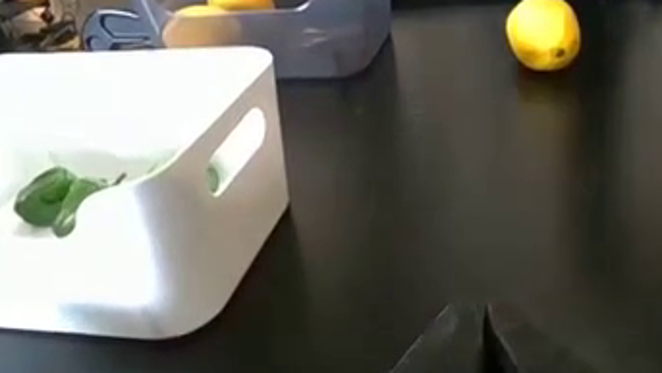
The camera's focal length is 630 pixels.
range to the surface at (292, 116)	18 in
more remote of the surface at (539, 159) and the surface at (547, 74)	the surface at (547, 74)
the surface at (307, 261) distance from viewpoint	12 in
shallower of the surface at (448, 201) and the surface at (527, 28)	the surface at (448, 201)
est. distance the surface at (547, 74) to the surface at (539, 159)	5 in
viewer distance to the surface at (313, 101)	19 in
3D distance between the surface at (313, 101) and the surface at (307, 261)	8 in
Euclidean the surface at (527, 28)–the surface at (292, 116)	7 in
